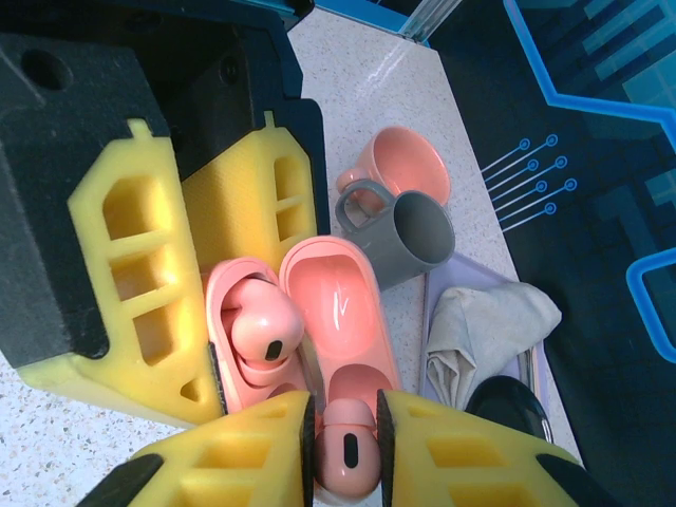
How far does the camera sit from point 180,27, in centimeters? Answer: 7.8 cm, roughly.
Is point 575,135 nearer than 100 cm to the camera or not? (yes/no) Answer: yes
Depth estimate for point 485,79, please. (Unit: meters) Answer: Roughly 0.698 m from the viewpoint.
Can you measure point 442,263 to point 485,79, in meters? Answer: Around 0.454 m.
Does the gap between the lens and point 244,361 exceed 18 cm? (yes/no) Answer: no
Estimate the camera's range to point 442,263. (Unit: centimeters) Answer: Point 442,263 sits about 39.9 cm away.
